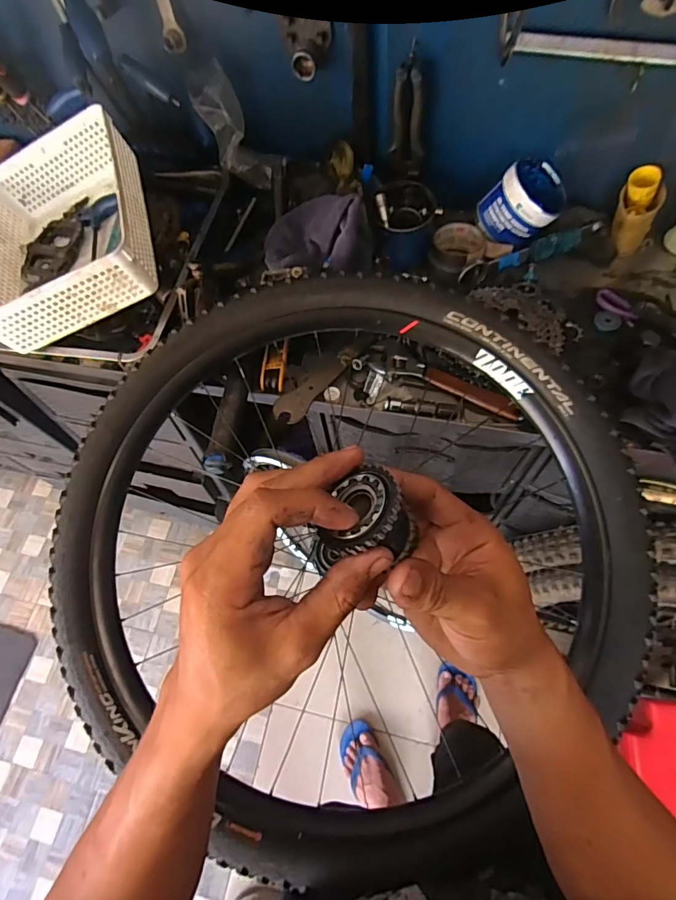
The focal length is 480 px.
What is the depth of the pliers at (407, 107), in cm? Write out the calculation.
Opposite edges: (414, 38), (413, 161)
True size across the view ≈ 17.8 cm
Size in pixels = √((414 - 413)² + (161 - 38)²) = 123 px
Depth = focal length × true size / size in pixels = 480 × 17.8 / 123 = 69.5 cm
